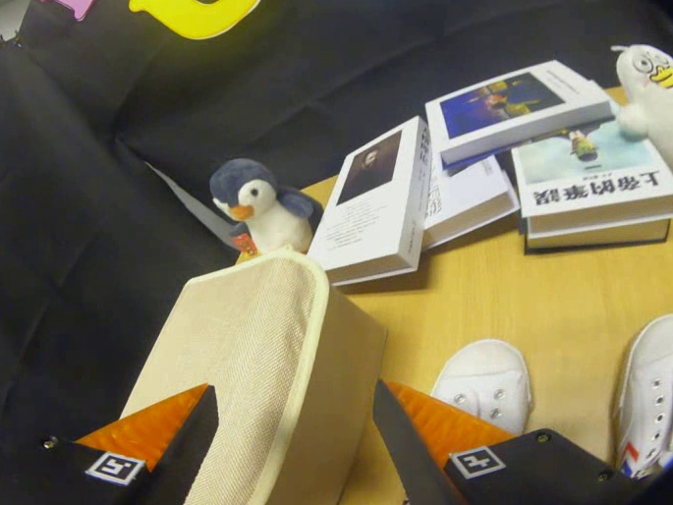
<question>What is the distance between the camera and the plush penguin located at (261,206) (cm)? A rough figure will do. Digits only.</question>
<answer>46</answer>
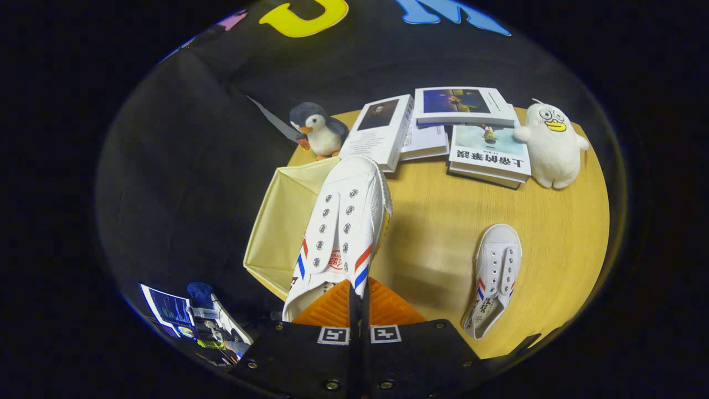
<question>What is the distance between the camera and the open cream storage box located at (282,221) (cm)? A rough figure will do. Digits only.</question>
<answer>41</answer>
